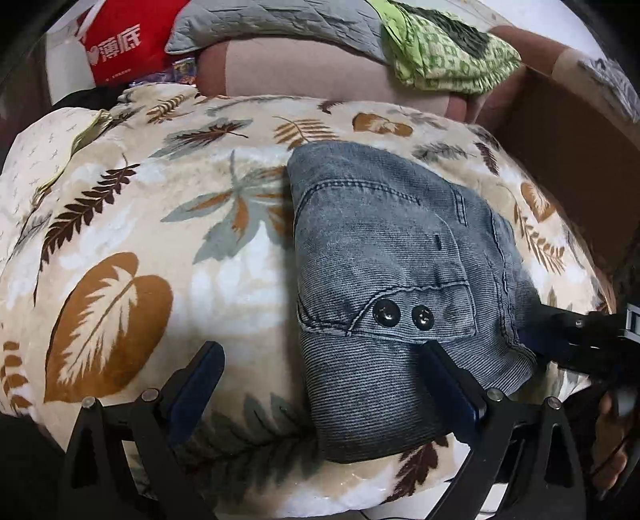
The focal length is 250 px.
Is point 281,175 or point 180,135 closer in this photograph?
point 281,175

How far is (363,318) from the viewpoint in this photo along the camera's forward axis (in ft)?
0.373

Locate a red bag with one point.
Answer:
(123, 40)

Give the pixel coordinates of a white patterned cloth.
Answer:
(43, 135)

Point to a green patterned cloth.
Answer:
(444, 52)

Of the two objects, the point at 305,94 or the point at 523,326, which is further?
the point at 305,94

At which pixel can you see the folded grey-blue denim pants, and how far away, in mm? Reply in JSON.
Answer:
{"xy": [395, 256], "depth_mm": 136}

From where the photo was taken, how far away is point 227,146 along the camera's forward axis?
0.270m

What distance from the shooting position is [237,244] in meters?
0.185

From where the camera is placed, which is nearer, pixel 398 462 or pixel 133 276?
pixel 398 462

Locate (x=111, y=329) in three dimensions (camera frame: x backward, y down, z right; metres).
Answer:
(-0.124, 0.038, -0.146)

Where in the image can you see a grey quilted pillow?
[279,20]

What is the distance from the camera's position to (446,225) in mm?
163

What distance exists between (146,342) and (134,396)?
38 mm

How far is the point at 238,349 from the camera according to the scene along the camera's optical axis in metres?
0.138

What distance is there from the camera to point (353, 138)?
0.332 m

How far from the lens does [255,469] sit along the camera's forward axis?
0.104m

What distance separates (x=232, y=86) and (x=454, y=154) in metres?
0.544

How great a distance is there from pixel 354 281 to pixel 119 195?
0.281 meters

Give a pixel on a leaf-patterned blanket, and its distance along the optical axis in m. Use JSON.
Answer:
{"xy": [199, 248], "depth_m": 0.177}

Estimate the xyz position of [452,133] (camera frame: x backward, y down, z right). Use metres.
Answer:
(-0.454, -0.342, 0.321)

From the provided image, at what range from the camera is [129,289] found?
5.73 inches

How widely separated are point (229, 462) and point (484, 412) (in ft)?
0.425
